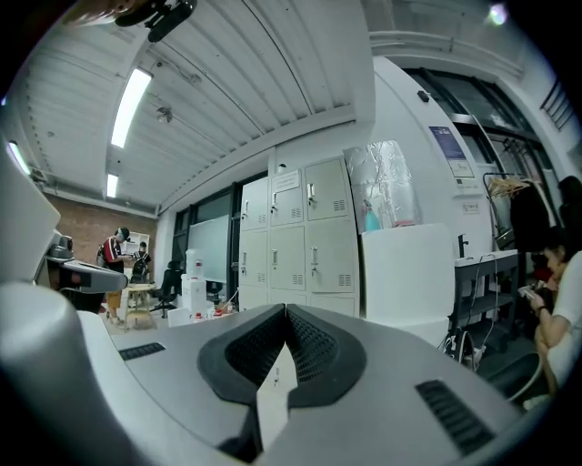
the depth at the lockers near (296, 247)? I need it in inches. About 36.1 in
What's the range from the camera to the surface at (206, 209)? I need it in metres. About 2.999 m
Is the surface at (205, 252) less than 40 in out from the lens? No
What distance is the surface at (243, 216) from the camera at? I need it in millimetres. About 1191 mm
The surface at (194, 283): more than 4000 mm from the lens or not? No
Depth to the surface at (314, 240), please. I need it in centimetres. About 86.7 cm
